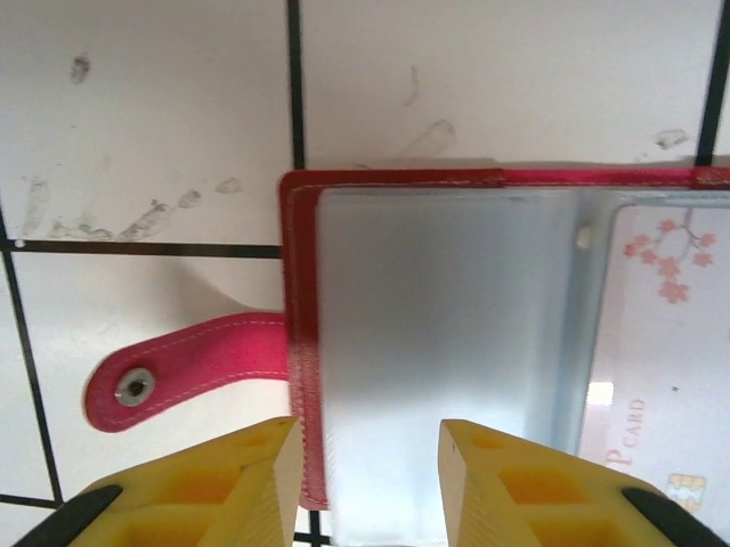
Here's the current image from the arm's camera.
Would nudging the camera rightward bring the pale card @ (667, 365) closer to the middle of the view?
Answer:
yes
If the gripper's lateral error is its position minus the pale card @ (667, 365)'s, with rightward positive in the camera view, is that error negative or positive?
Answer:
negative
